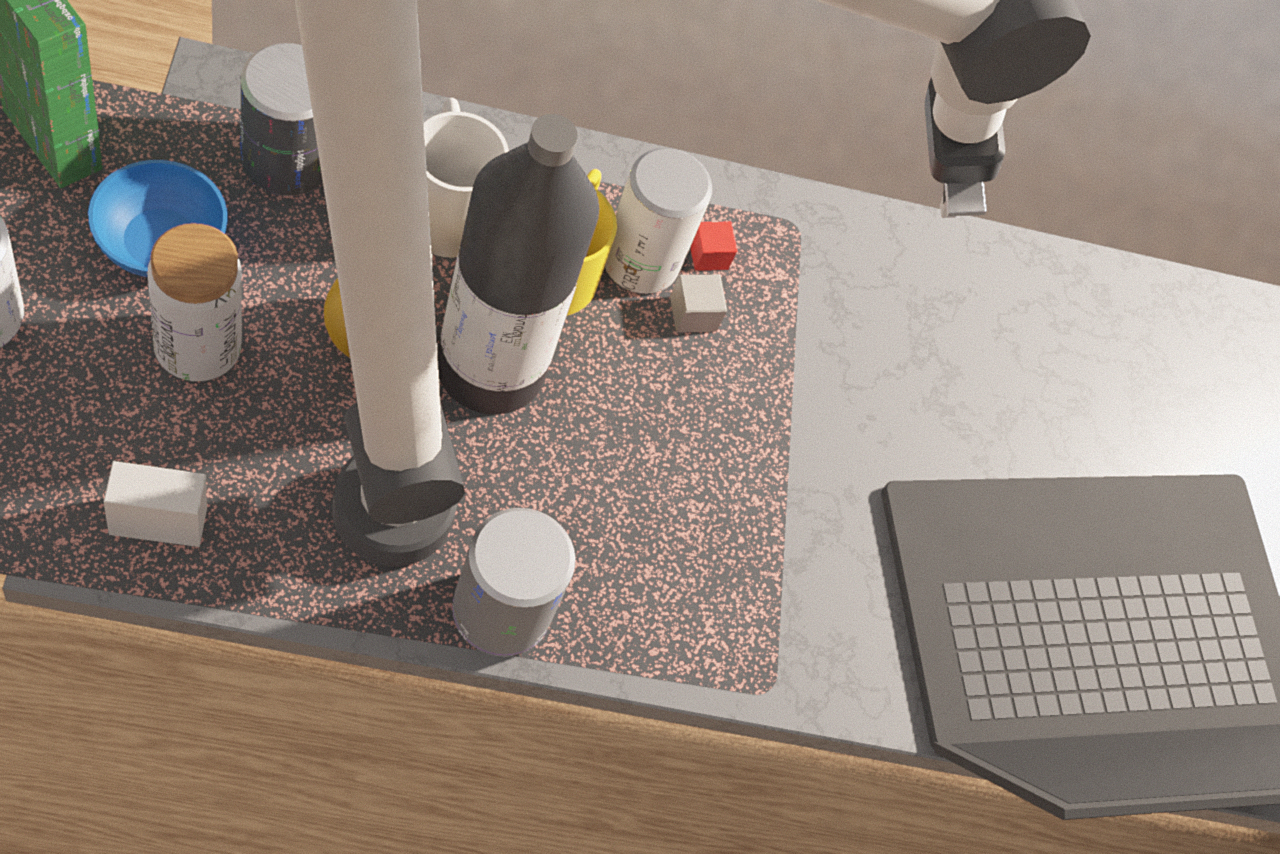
> what depth is the box at [156, 504] at
[A] 4.83 metres
[B] 1.19 metres
[C] 2.40 metres
[D] 0.59 metres
B
> depth from camera for the can at [657, 219]
[A] 1.32 metres
[B] 0.93 metres
A
> camera distance: the spot at pixel [1192, 125] less than the bowl at [150, 209]?
[A] No
[B] Yes
A
> Give me the range from the camera to the spot at pixel [1155, 794].
[A] 0.60 metres
[B] 1.12 metres
B
> Distance between the spot at pixel [460, 279] and the spot at pixel [749, 218] please
[A] 0.35 metres
[B] 0.18 metres
A
> Do you think the spot at pixel [749, 218] or the spot at pixel [53, 619] is closer to the camera?
[A] the spot at pixel [53, 619]
[B] the spot at pixel [749, 218]
B
> Estimate the camera's range to the spot at pixel [943, 507].
[A] 2.86 metres
[B] 0.66 metres
[C] 1.38 metres
[D] 5.94 metres
C
